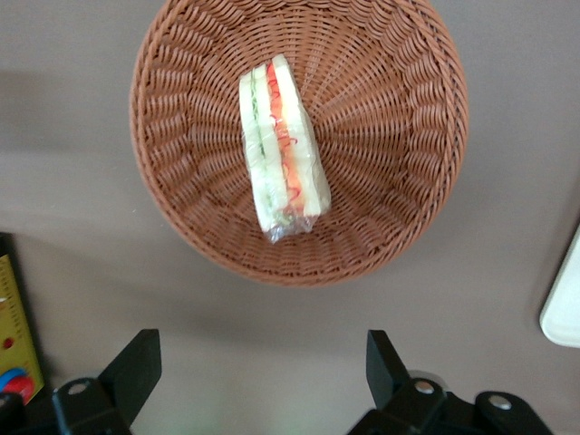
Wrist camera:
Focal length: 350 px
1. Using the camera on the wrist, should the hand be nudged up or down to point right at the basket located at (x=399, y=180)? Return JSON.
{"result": "up"}
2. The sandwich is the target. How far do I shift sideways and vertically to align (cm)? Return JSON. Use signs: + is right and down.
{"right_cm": 0, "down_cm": -9}
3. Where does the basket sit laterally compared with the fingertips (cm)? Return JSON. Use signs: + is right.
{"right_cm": 12}
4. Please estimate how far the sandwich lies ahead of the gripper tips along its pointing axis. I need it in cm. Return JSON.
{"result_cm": 12}
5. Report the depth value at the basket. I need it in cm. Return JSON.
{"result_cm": 34}
